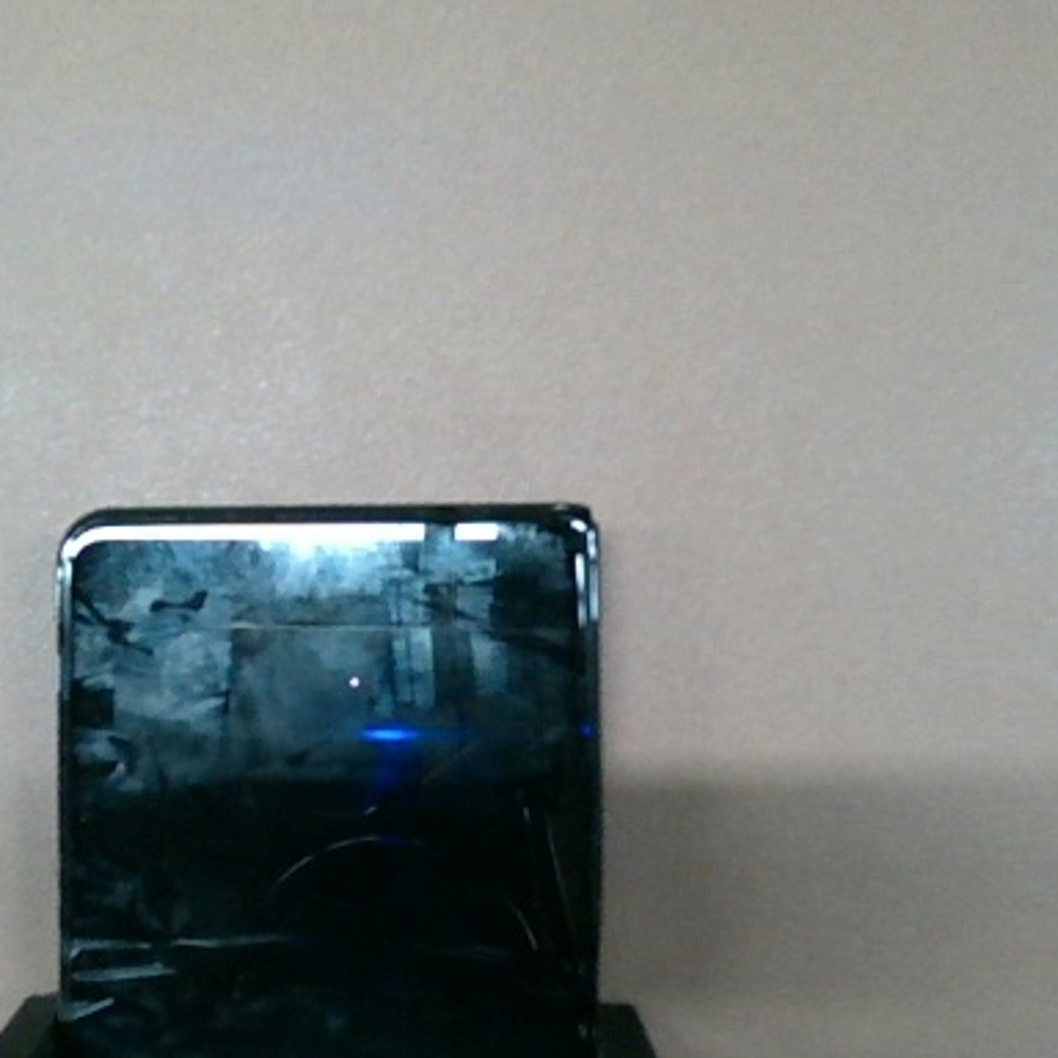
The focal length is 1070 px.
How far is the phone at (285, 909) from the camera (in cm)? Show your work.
Physical span ≈ 7.0 cm
Endpoints: (60, 911), (595, 908)
Apparent span = sqrt((595 - 60)^2 + (911 - 908)^2) = 535 px
Distance from the camera = focal length * physical span / apparent span = 1070 * 7.0 / 535 = 14.0 cm
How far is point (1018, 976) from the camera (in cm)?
15.2
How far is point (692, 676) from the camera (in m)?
0.153
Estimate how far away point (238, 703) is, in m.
0.139
